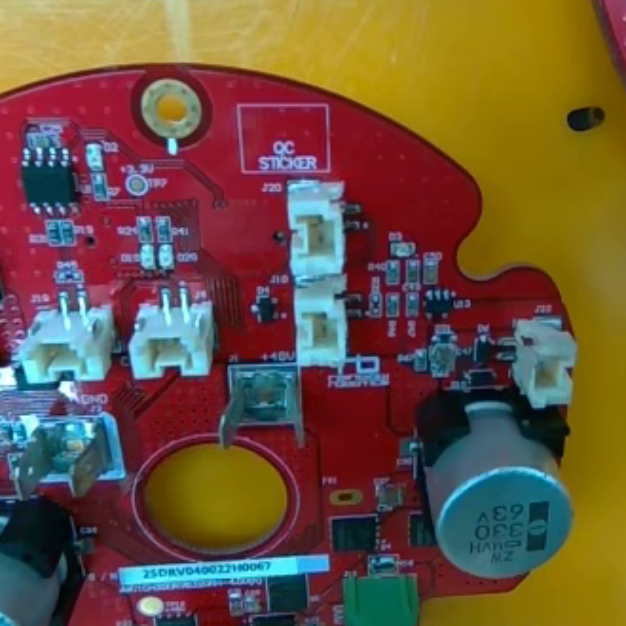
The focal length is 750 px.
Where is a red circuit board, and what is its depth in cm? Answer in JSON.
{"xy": [405, 215], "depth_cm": 8.5}
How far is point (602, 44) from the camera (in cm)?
9.5
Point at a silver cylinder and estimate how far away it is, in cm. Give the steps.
Pixel: (496, 501)
Edge pixels: (467, 417), (522, 574)
Apparent size = √((522 - 467)² + (574 - 417)²) = 166 px
Physical size ≈ 1.9 cm
Distance = focal length × physical size / apparent size = 750 × 1.9 / 166 = 8.6 cm
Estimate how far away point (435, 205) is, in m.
0.09
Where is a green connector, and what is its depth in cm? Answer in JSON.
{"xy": [382, 625], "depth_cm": 10.2}
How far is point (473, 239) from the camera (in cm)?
10.0
